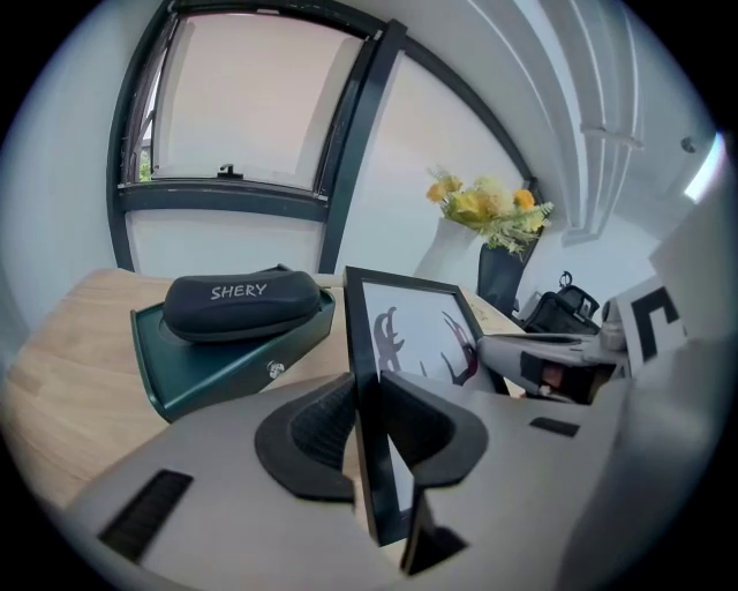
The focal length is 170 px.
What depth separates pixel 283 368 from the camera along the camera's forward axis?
18.4 cm

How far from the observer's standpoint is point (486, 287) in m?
0.888

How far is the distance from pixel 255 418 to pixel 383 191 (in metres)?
0.858

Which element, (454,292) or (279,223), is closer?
(454,292)

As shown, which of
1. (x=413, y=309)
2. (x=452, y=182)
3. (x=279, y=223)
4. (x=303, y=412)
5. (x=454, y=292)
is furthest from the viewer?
(x=279, y=223)

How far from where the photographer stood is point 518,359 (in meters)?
0.099

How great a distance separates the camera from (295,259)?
74.3 centimetres

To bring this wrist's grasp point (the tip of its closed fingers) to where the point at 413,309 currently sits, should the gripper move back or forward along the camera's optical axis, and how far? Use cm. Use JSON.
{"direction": "forward", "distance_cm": 4.7}

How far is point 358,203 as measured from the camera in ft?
2.347

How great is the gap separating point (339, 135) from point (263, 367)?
723mm

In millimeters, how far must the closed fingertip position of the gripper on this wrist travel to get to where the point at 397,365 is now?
24

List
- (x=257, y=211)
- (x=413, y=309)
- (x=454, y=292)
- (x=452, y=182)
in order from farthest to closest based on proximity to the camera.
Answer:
(x=257, y=211) > (x=452, y=182) > (x=454, y=292) > (x=413, y=309)

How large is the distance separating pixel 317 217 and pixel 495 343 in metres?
0.681

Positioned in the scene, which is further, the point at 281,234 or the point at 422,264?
the point at 281,234

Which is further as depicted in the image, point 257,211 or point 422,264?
point 257,211

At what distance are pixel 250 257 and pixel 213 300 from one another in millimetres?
666

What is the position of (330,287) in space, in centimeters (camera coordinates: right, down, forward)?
(-9.7, -0.9, 43.8)

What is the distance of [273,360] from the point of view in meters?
0.177

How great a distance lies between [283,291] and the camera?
0.156 metres

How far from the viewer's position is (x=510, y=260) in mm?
912

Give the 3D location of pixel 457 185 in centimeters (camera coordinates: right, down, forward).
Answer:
(15.7, -18.8, 25.9)

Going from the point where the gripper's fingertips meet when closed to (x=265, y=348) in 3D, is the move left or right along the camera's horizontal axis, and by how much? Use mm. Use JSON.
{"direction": "left", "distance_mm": 114}

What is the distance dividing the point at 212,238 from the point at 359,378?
781 mm

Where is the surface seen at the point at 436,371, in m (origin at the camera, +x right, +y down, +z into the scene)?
(0.057, 0.067, 0.133)

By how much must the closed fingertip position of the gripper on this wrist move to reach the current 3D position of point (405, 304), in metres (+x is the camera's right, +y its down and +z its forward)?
(0.026, -0.042, 0.047)

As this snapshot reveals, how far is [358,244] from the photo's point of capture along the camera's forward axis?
81.9 centimetres

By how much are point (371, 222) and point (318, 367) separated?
2.346 feet
